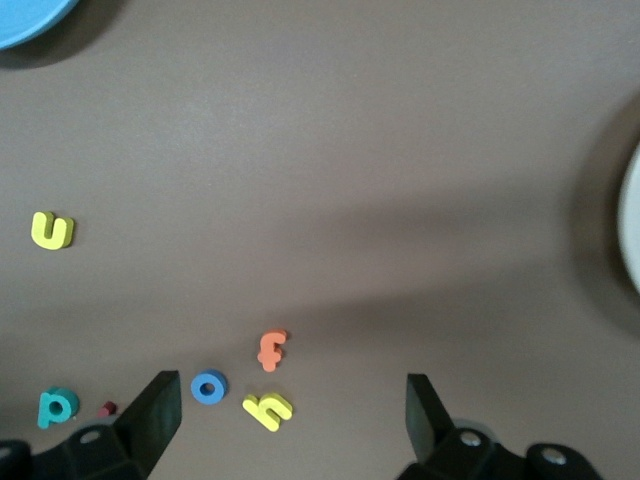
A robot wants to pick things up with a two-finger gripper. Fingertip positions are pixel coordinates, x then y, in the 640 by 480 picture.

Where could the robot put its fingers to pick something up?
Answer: [[25, 221], [87, 239]]

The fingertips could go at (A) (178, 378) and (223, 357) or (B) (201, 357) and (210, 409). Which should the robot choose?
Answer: B

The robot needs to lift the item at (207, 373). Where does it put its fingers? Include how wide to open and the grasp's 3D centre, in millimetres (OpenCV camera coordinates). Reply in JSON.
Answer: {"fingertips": [[181, 406], [241, 360]], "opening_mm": 63, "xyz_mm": [-85, 108, 292]}

